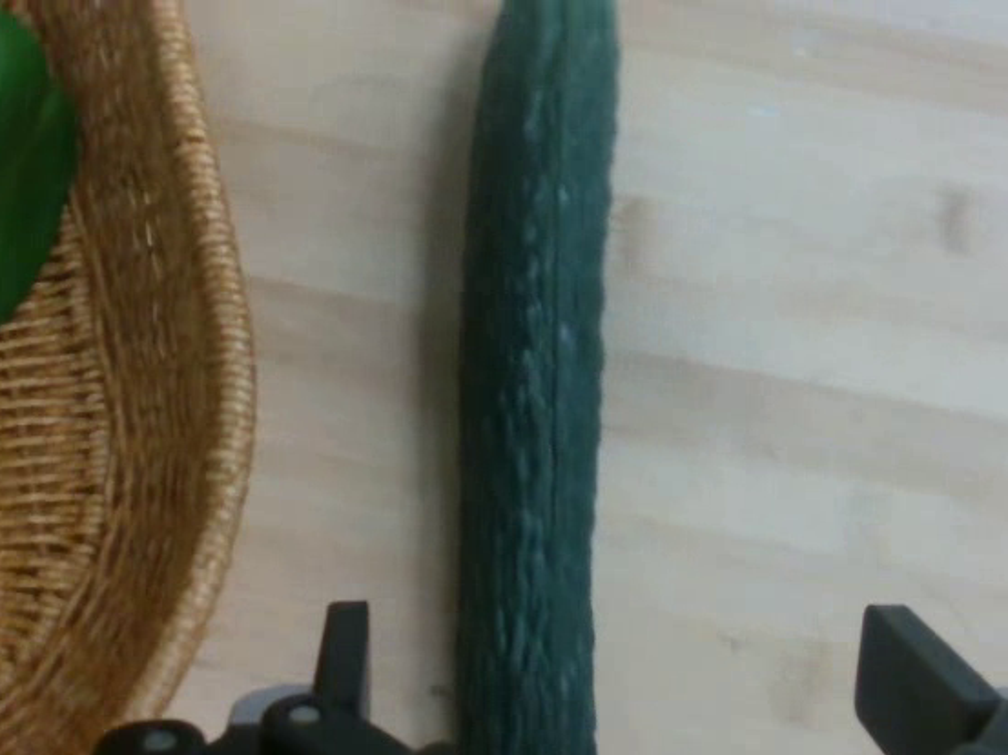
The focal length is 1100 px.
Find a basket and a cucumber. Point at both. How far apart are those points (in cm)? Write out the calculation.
Basket: pixel (46, 473), depth ~ 30.5 cm
Cucumber: pixel (544, 135), depth ~ 29.4 cm
Offset across the image ~ 16.3 cm
Depth offset = 30.5 - 29.4 = 1.1 cm
Total distance = sqrt(offset across the image**2 + depth offset**2) = sqrt(16.3**2 + 1.1**2) = 16.3 cm
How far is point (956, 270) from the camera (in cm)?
33.2
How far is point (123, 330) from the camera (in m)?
0.308
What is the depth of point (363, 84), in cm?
33.8
